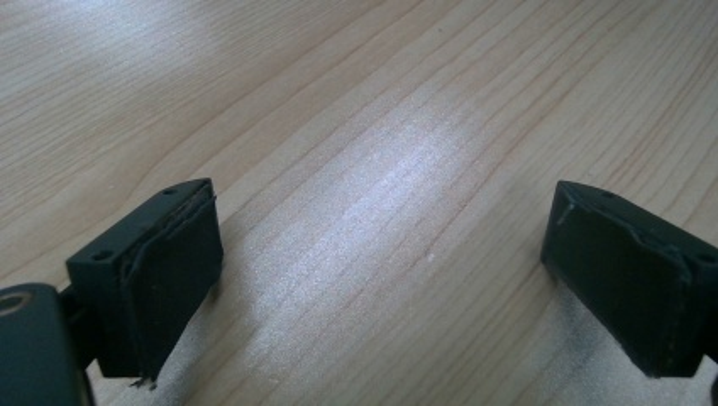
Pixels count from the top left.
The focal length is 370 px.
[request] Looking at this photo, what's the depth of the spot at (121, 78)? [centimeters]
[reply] around 12.4 cm
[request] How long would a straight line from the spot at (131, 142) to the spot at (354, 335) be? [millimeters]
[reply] around 91 mm
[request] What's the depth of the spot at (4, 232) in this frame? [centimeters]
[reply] around 10.3 cm
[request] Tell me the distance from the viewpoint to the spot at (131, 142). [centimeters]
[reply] around 11.5 cm
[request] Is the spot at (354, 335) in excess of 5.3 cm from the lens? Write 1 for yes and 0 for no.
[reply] 1
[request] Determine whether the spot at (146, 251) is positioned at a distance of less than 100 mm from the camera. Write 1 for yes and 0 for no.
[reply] 1
